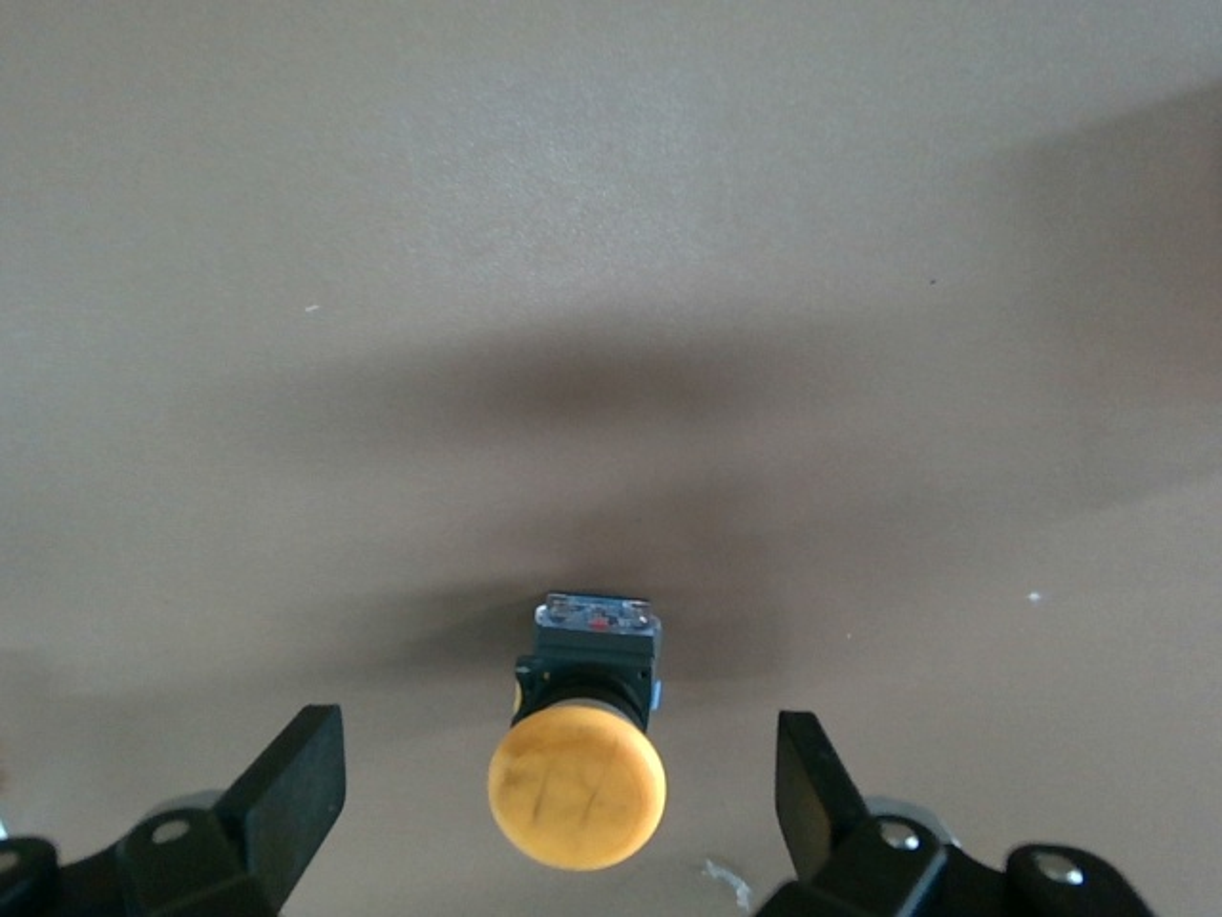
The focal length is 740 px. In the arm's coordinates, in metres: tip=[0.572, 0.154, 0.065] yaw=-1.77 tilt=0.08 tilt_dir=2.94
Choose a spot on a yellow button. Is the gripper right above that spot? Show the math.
Yellow button: pixel (577, 788)
Where the gripper would land: (567, 730)
Offset right in the picture ≈ 0.002 m
Offset up in the picture ≈ -0.009 m
Picture right, in the arm's axes = (cos(yaw), sin(yaw)) = (cos(-1.77), sin(-1.77)) = (-0.198, -0.980)
Picture up, in the arm's axes = (-sin(yaw), cos(yaw)) = (0.980, -0.198)
Move = offset right × picture right + offset up × picture up = 0.002 × (-0.198, -0.980) + (-0.009) × (0.980, -0.198) = (-0.009, 0.000) m
Target = tip + move = (0.572, 0.154) + (-0.009, 0.000) = (0.563, 0.154) m
Distance to move = √((-0.009)² + 0.000²) = 0.009 m
Lined up (within 0.02 m)? 0.009 < 0.02, so yes
